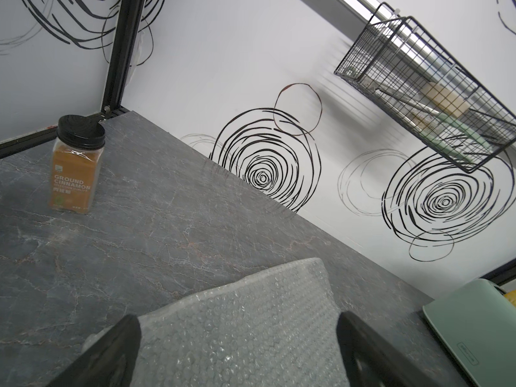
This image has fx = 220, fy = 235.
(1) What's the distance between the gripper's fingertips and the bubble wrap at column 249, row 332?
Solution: Looks like 0.221 metres.
